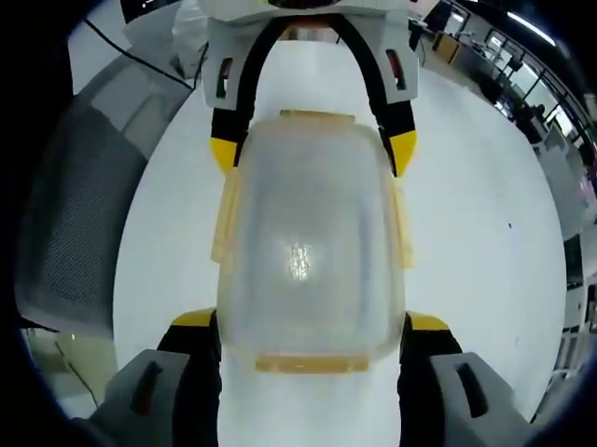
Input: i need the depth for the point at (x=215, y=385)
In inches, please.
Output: 2.3 inches.
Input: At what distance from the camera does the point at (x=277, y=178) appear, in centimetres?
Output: 13.2 centimetres.
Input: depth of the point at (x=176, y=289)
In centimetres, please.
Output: 16.1 centimetres.
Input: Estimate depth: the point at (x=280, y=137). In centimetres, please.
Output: 14.1 centimetres.
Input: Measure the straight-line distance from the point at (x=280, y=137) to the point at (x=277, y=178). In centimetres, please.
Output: 3.7 centimetres.
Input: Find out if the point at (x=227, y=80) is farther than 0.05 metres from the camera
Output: Yes.
